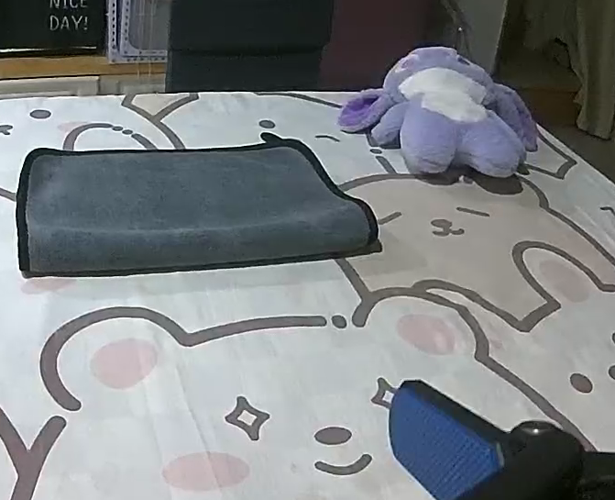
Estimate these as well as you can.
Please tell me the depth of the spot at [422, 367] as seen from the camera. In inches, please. 19.6
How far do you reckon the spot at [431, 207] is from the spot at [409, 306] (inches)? 6.8
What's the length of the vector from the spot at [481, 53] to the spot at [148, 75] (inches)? 55.0
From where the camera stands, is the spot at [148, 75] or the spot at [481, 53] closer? spot at [148, 75]
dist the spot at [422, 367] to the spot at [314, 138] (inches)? 14.3
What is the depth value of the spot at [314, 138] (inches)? 30.9
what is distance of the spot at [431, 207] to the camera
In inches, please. 27.4
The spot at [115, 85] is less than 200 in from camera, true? Yes.
